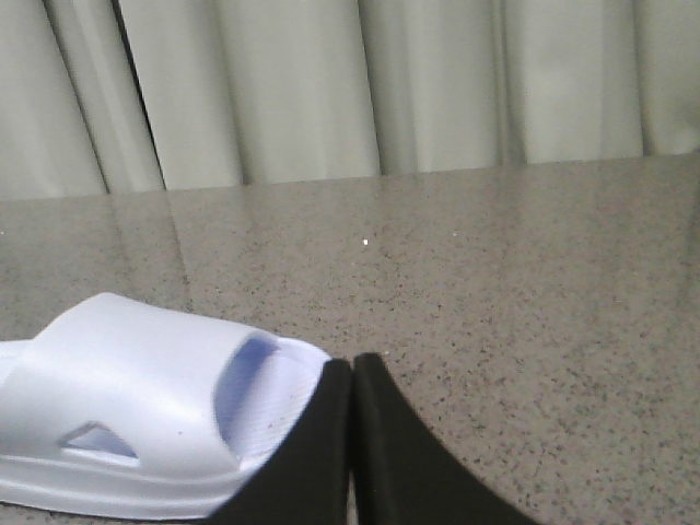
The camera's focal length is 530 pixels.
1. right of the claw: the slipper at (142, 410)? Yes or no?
no
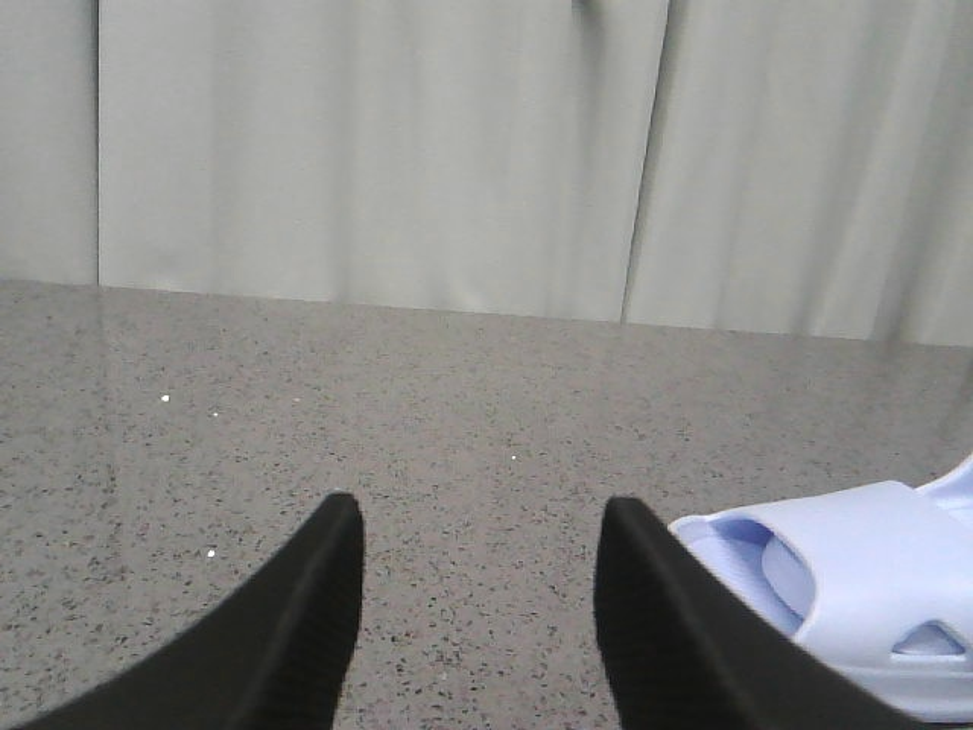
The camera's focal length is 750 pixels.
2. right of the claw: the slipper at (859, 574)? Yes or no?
yes
